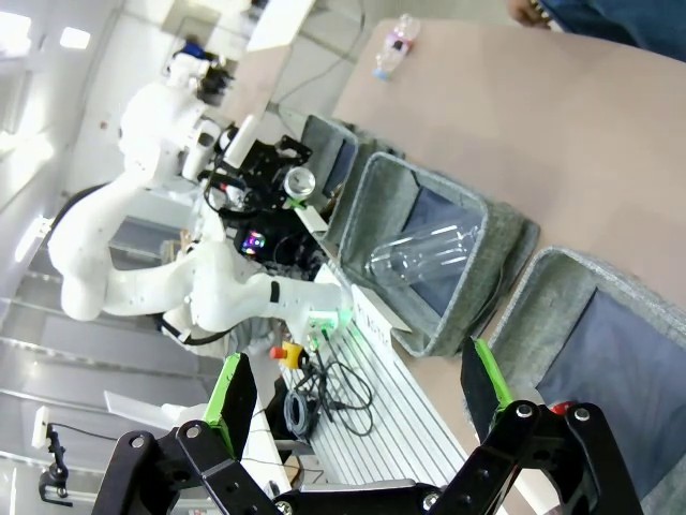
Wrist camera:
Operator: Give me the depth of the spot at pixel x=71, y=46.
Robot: 330 centimeters
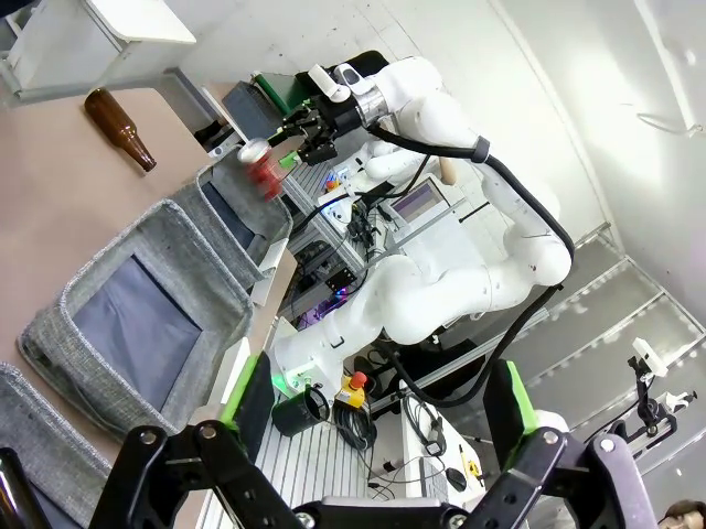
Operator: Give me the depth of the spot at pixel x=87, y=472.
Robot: 27 centimeters
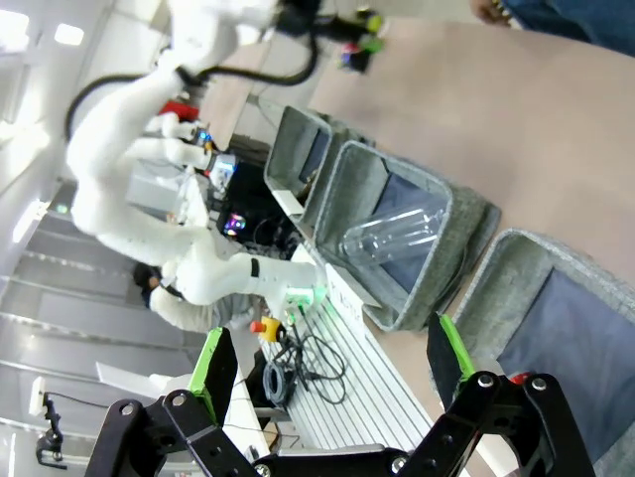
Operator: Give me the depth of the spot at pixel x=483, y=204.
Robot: 47 centimeters
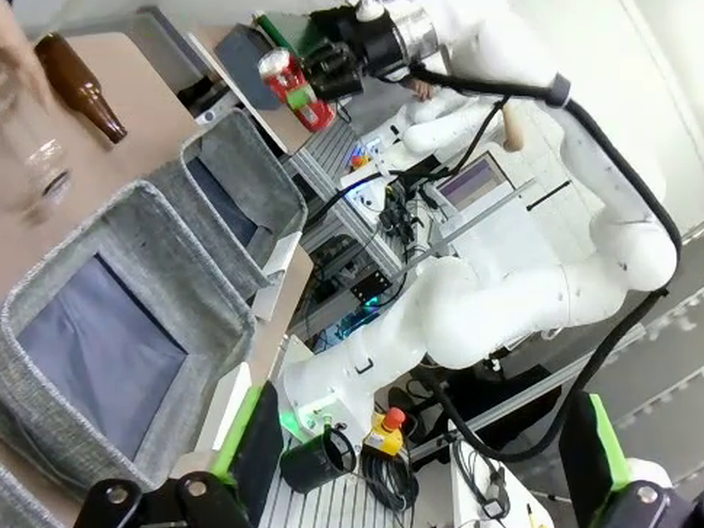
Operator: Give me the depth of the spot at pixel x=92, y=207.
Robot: 60 centimeters
